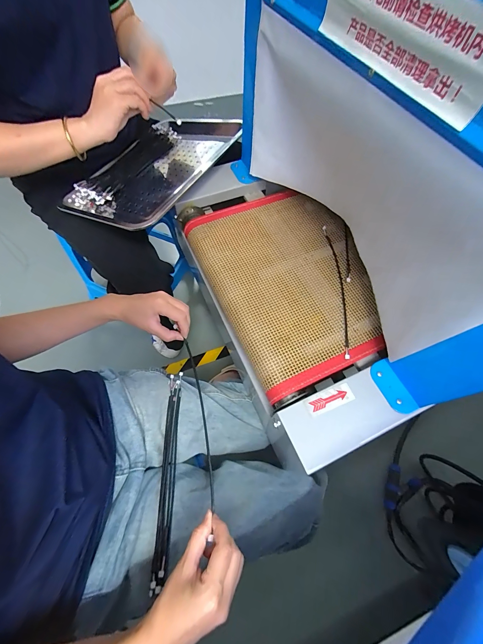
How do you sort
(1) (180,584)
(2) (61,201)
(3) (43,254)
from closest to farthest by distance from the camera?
1. (1) (180,584)
2. (2) (61,201)
3. (3) (43,254)

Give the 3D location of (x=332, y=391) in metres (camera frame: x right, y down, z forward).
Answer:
(0.132, 0.100, 0.386)

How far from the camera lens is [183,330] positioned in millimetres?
405

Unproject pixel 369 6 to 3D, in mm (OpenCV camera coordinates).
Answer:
(119, -294, 249)

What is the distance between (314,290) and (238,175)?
32.9cm

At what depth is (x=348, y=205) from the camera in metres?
0.437

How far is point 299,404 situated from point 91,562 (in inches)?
12.78

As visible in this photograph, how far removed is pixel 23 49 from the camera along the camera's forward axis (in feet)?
1.560

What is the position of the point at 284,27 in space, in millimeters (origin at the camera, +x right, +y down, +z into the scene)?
(59, -400, 363)

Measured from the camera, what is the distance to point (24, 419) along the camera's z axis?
0.298 m

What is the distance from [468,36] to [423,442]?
0.944m

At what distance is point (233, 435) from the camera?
1.656 feet

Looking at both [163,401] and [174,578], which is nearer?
[174,578]

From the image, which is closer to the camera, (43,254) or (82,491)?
(82,491)

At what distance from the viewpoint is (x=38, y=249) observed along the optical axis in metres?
1.111

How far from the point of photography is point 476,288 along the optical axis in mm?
261

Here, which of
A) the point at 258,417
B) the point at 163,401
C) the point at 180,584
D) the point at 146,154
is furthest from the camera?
the point at 146,154

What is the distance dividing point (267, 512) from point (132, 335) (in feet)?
2.732

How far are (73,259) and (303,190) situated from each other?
0.865 metres

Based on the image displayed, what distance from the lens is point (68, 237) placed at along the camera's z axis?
2.038 feet

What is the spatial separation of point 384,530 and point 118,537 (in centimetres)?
79.8

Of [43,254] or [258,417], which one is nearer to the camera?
[258,417]

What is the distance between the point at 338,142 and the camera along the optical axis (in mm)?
367
